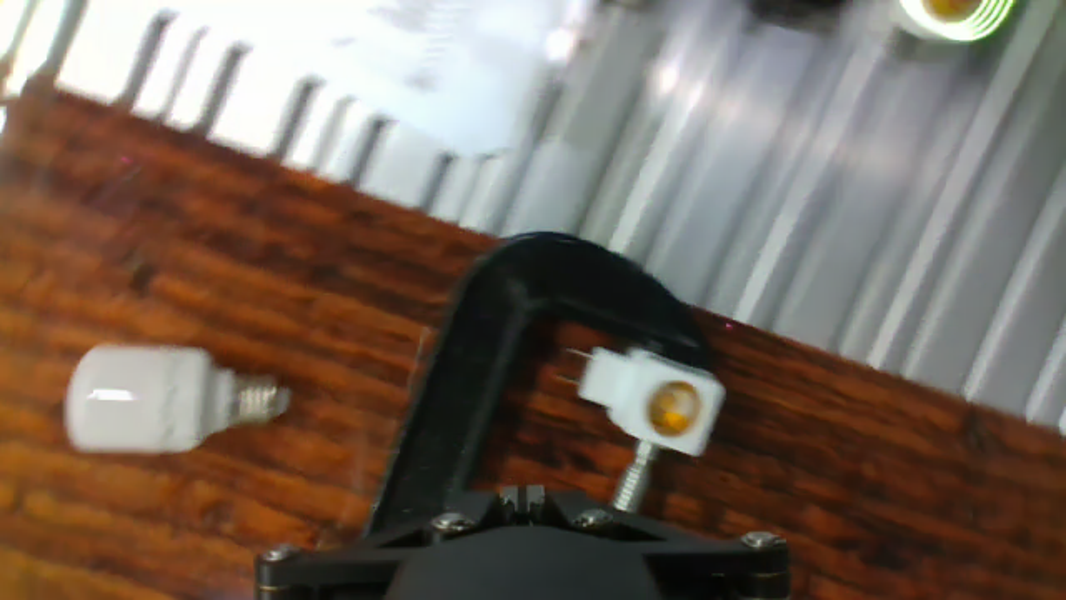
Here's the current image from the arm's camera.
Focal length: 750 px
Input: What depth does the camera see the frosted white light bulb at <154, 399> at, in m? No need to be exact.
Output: Estimated at 0.35 metres.
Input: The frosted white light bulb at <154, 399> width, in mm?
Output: 49 millimetres
